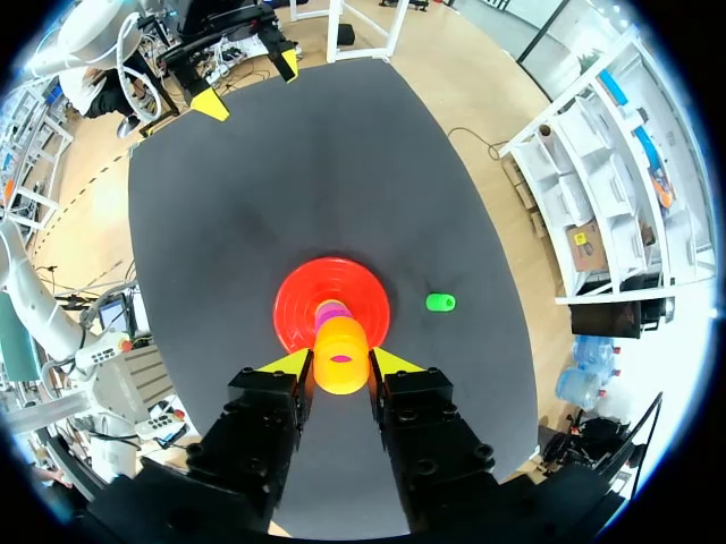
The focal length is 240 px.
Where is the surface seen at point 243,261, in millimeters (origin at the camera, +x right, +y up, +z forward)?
(-166, 6, 351)

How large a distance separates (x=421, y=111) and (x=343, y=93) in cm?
16.9

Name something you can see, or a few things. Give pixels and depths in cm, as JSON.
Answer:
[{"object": "orange cylinder", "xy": [342, 357], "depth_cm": 10.4}]

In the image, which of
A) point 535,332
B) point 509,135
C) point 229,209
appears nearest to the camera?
point 229,209

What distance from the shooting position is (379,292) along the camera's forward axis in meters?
0.34

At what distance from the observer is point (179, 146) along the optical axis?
0.36 m

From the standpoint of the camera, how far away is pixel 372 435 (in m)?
0.34

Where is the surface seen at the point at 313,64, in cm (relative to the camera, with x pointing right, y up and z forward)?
(-26.5, 148.7, 129.4)

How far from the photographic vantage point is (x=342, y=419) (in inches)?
13.23

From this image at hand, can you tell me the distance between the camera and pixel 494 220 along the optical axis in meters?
1.20

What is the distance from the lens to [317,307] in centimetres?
32.9

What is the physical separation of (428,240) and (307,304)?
21.9 cm

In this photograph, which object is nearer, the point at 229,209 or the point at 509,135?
the point at 229,209

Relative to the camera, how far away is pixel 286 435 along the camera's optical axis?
0.06 meters

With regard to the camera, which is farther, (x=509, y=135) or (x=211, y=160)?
(x=509, y=135)

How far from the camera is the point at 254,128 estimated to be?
14.91 inches

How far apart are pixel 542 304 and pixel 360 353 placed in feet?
5.38

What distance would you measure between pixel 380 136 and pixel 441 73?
1752mm
